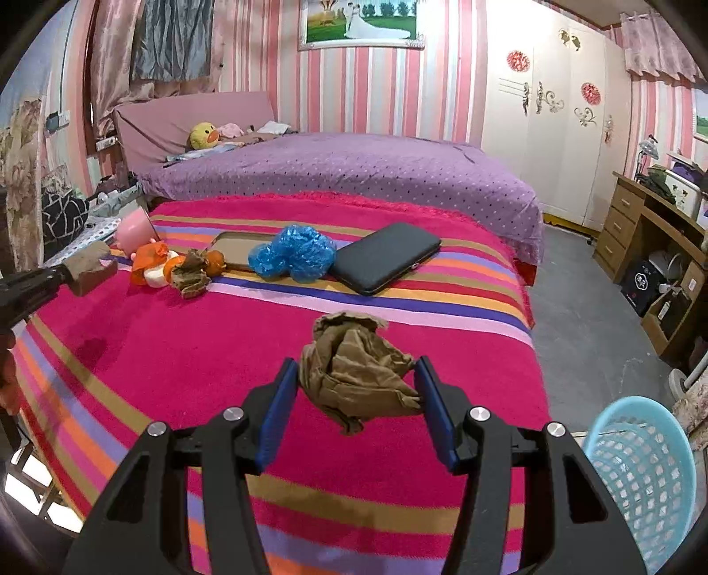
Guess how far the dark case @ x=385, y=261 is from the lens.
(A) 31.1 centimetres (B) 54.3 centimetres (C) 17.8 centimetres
(A) 31.1 centimetres
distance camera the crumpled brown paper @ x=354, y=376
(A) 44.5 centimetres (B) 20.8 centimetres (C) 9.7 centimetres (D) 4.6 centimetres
(C) 9.7 centimetres
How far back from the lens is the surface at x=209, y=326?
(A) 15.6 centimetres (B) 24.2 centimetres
(B) 24.2 centimetres
